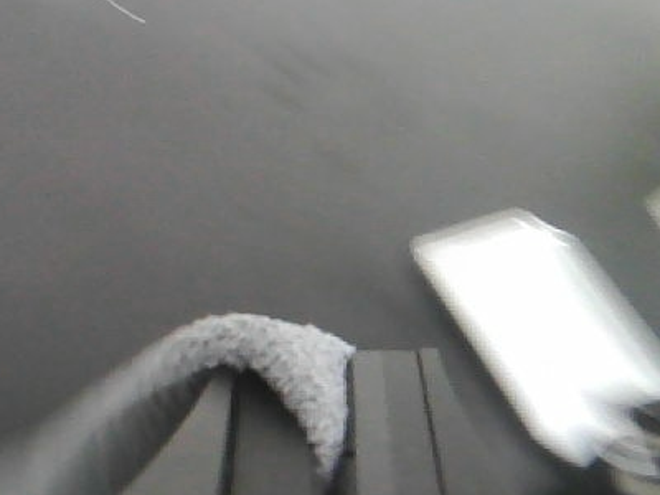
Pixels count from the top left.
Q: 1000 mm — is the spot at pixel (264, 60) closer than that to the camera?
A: yes
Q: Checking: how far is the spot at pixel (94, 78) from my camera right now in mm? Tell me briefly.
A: The spot at pixel (94, 78) appears at a camera distance of 588 mm.
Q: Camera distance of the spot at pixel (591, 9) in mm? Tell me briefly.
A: The spot at pixel (591, 9) has a depth from the camera of 989 mm.
